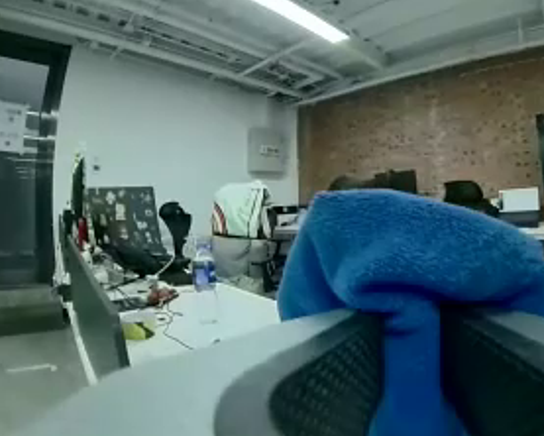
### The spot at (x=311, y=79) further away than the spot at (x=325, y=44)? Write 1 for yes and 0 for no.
1

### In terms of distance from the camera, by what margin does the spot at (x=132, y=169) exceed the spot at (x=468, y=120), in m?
0.96 m.

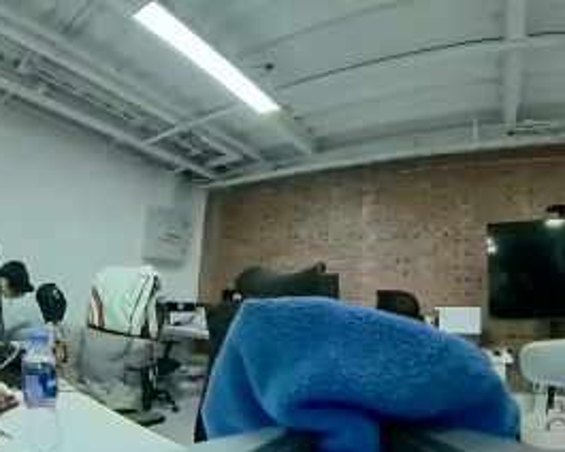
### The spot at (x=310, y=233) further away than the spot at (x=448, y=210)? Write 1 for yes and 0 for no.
1

